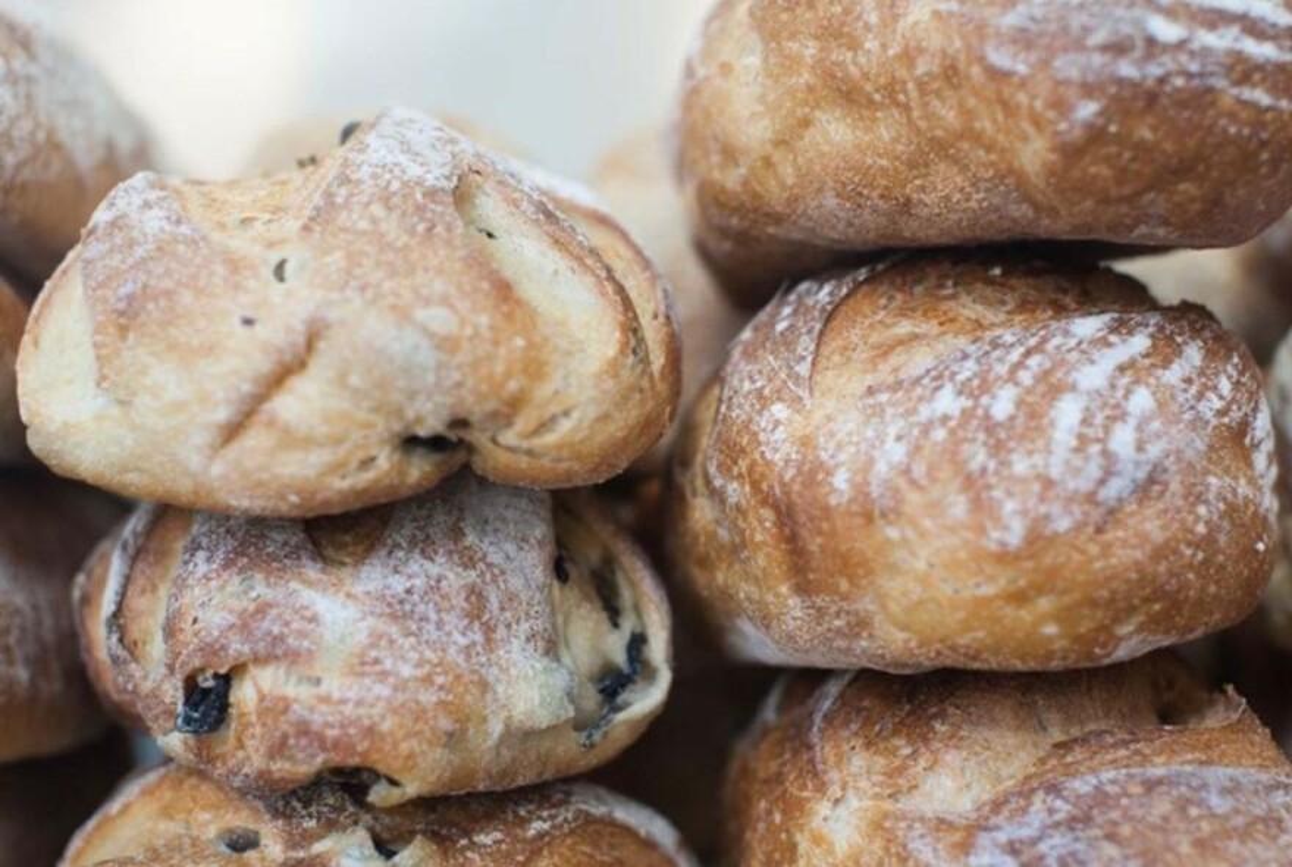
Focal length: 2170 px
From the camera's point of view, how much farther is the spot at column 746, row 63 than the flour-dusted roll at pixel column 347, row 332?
2.4 inches
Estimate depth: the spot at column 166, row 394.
15.0 inches
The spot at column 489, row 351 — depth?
15.1 inches
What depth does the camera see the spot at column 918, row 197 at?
16.2 inches
